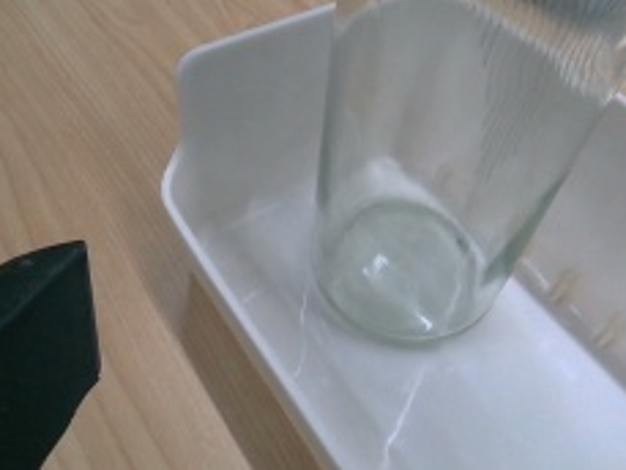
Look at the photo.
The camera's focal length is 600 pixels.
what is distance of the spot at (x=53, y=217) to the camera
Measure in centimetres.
26.9

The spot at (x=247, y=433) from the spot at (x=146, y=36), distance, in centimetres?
25.1

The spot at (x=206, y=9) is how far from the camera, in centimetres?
38.1

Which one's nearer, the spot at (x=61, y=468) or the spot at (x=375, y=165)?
spot at (x=375, y=165)

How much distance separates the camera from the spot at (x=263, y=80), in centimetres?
22.9

